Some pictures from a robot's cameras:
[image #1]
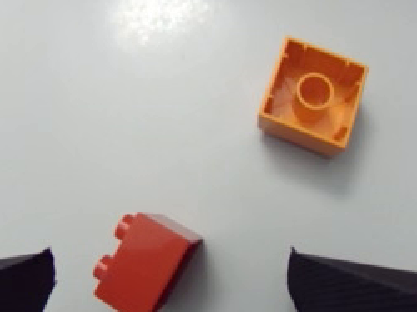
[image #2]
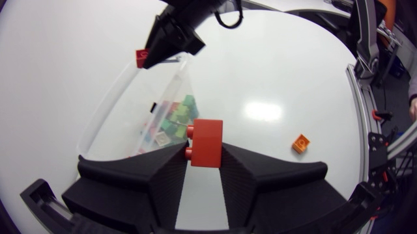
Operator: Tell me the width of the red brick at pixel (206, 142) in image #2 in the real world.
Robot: ~2.1 cm
